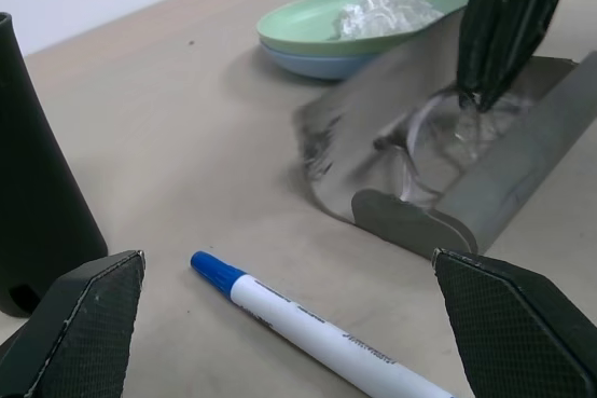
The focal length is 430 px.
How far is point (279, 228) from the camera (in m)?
0.196
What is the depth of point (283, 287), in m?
0.169
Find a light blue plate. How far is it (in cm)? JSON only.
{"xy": [322, 65], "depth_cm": 29.5}
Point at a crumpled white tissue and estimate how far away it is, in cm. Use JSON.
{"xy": [383, 5], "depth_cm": 30.7}
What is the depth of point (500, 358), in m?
0.075
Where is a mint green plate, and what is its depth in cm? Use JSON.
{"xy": [311, 28], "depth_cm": 39.5}
